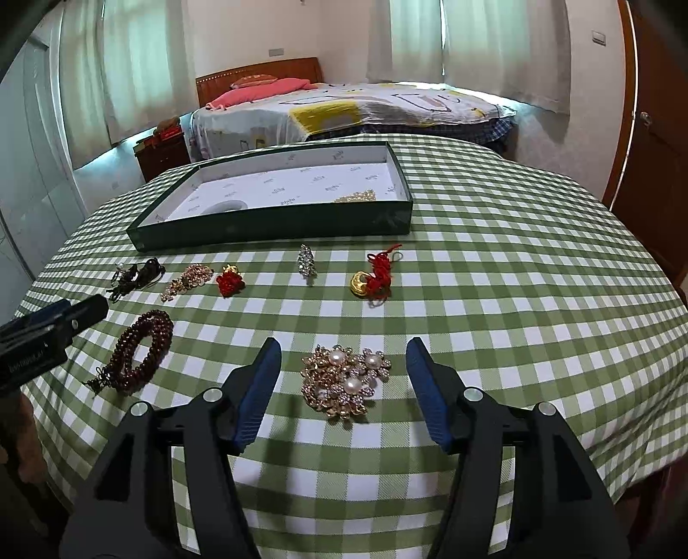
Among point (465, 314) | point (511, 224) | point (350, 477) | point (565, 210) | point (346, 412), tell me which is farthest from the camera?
point (565, 210)

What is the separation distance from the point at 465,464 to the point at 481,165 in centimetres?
46.2

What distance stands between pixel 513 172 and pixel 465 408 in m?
0.455

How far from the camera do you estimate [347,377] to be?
13.1 cm

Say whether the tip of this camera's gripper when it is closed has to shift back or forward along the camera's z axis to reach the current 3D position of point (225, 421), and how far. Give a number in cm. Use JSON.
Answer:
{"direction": "back", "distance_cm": 6.4}

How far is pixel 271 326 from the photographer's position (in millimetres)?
173

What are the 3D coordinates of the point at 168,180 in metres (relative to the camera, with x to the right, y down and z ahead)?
(-0.398, -0.220, 0.474)

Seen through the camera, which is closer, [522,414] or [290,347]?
[522,414]

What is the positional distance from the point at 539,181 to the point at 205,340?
0.525m

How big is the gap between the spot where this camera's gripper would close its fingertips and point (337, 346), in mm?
21

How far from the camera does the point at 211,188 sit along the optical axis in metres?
0.373

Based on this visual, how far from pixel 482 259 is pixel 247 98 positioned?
2224 millimetres

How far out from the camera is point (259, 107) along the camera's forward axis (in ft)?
2.403

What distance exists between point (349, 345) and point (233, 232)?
16.3 cm

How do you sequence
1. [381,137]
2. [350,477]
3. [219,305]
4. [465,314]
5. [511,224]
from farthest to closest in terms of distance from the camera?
[381,137]
[511,224]
[219,305]
[465,314]
[350,477]

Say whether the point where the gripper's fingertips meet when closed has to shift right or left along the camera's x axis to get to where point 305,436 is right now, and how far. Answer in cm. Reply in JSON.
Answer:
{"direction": "left", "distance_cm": 2.1}

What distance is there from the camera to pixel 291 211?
0.223 metres

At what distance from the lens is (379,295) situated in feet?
0.600

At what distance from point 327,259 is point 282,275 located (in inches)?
1.58

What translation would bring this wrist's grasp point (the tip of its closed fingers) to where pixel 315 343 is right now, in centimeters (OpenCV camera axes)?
(-1.9, 0.4, 3.1)

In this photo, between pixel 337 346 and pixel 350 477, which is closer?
pixel 350 477

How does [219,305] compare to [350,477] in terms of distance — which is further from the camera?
[219,305]

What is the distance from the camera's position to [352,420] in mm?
122

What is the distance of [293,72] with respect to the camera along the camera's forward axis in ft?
7.014

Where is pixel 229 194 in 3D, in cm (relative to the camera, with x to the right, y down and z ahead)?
(-16.4, -11.9, 34.3)

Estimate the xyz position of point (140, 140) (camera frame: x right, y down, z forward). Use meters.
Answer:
(-1.693, -1.138, 1.485)

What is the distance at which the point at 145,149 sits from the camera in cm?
149.3
